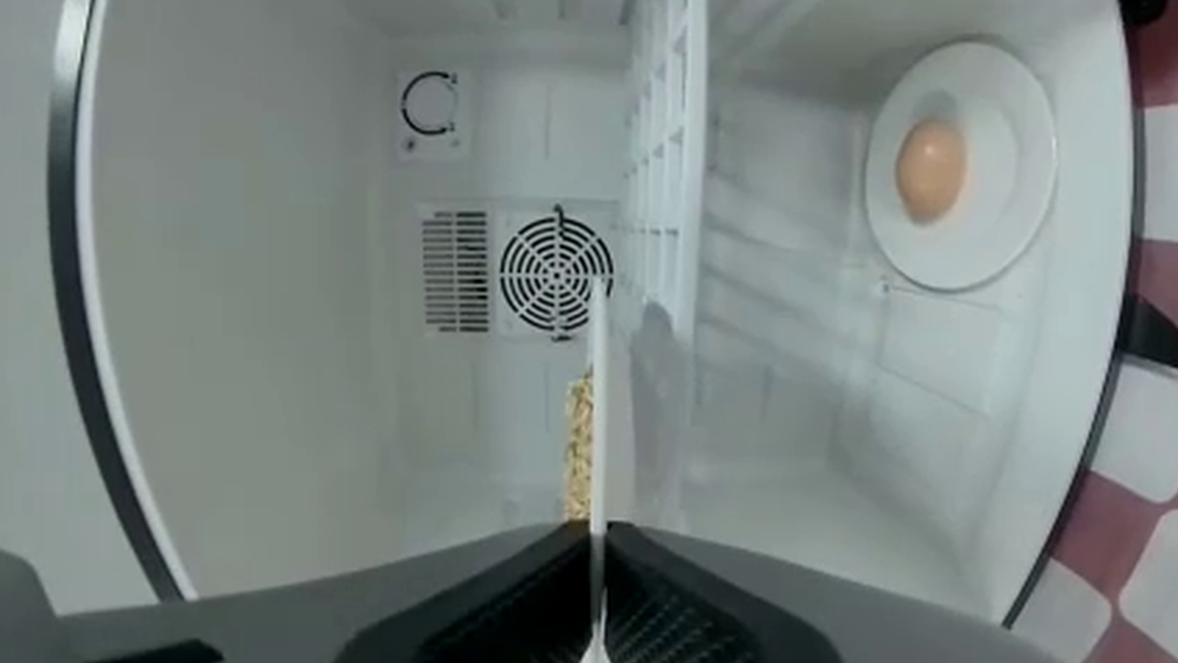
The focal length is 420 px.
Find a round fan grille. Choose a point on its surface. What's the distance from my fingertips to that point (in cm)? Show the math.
Where the fingertips would meet: pixel (576, 525), depth ≈ 10.7 cm
Round fan grille: pixel (555, 254), depth ≈ 28.6 cm
Ahead = object depth − fingertip depth = 28.6 − 10.7 = 17.9 cm
Right of the fingertips ≈ -2.5 cm
Down from the fingertips ≈ -10.3 cm
Total distance = √(ahead² + right² + down²) = √(17.9² + (-2.5)² + (-10.3)²) = 20.8 cm
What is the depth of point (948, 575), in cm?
20.8
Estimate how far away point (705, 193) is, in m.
0.303
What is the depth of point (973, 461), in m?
0.208
